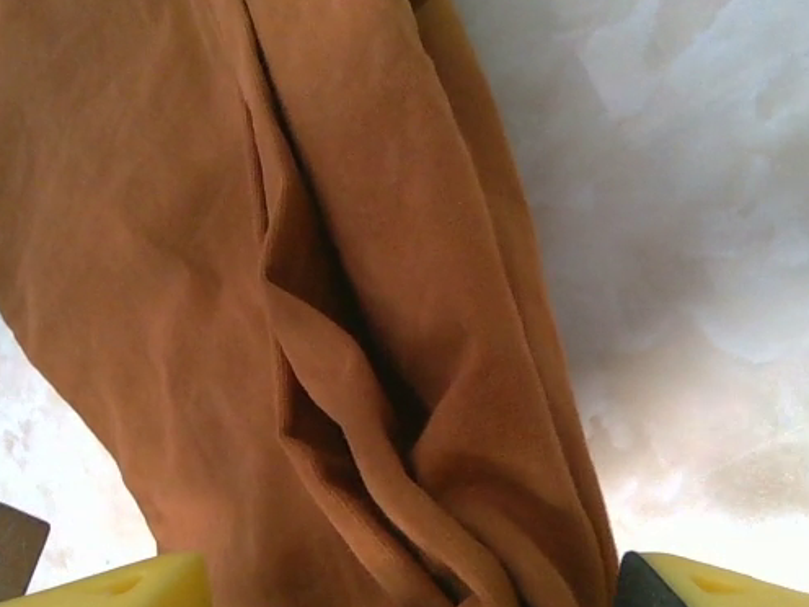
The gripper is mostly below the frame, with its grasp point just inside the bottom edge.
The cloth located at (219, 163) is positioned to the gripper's left.
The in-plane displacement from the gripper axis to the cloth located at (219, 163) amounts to 70 millimetres left and 30 millimetres up.
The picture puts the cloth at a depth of 230 millimetres.
